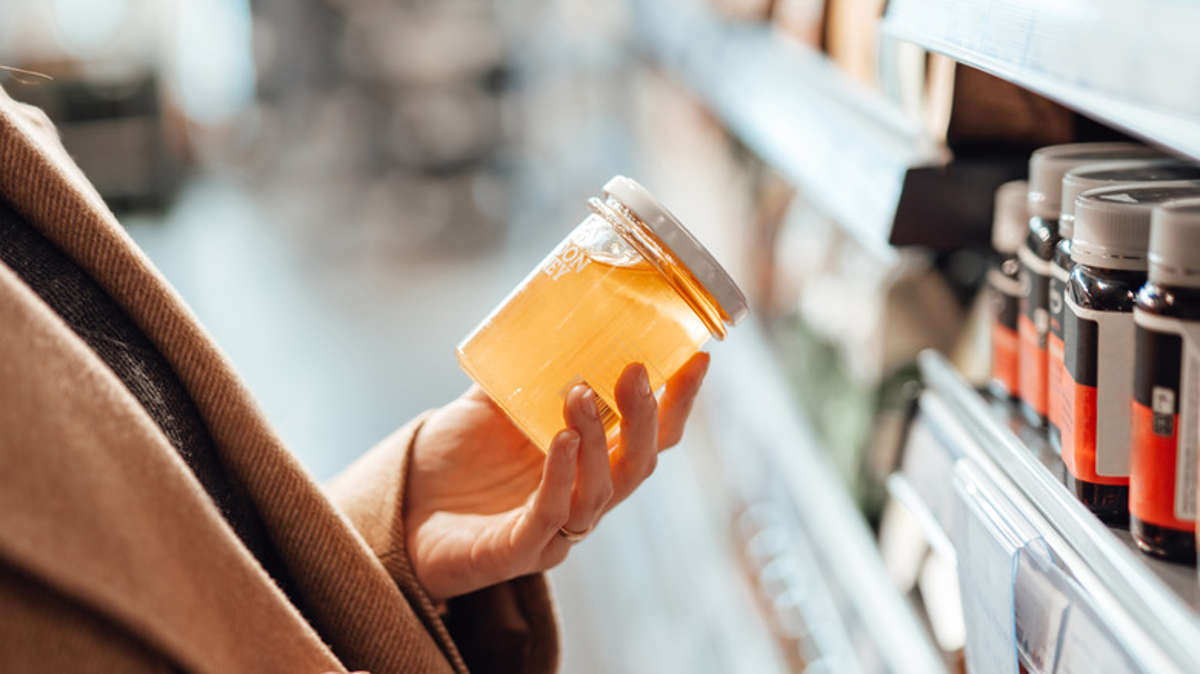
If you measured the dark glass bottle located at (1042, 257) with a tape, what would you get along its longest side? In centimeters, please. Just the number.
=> 10.1
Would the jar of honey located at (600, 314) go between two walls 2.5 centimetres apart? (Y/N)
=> N
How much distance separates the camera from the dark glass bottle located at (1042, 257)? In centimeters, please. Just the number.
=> 61.2
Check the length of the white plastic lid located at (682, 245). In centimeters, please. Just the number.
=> 6.6
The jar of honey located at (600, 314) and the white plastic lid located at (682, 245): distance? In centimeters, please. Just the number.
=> 3.7
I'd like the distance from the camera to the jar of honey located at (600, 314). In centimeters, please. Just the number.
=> 59.0
